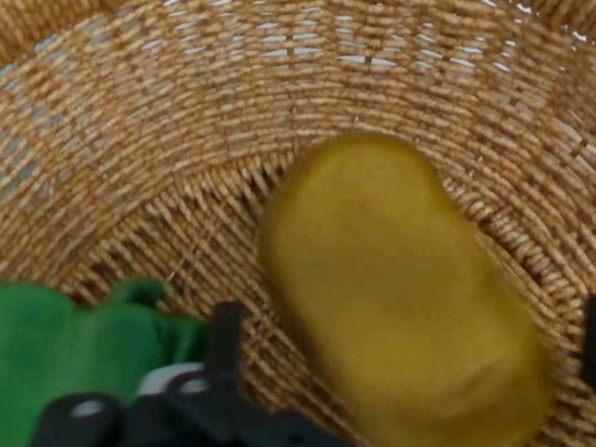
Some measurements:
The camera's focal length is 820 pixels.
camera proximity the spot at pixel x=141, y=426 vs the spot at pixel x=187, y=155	The spot at pixel x=141, y=426.
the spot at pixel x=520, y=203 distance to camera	0.242 meters.
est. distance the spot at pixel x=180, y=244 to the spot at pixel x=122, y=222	0.020 meters.
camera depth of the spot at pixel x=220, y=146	0.258 meters.
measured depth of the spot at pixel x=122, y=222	0.255 meters.
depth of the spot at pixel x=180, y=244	0.252 meters.
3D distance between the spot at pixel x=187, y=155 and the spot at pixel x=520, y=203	0.102 meters.
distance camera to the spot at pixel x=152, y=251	0.252 meters.
